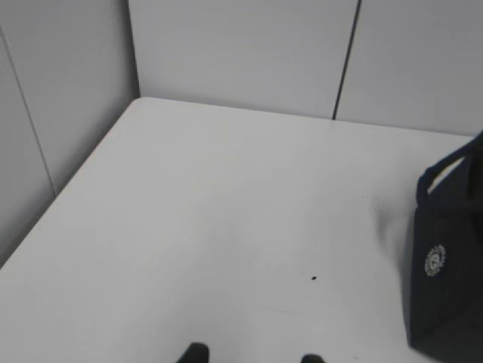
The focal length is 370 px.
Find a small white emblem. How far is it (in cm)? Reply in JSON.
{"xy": [436, 256], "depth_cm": 39.2}
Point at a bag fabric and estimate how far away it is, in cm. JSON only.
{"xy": [445, 321], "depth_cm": 32.4}
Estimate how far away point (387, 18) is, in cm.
59.7
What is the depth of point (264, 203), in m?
0.52
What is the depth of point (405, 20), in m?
0.59
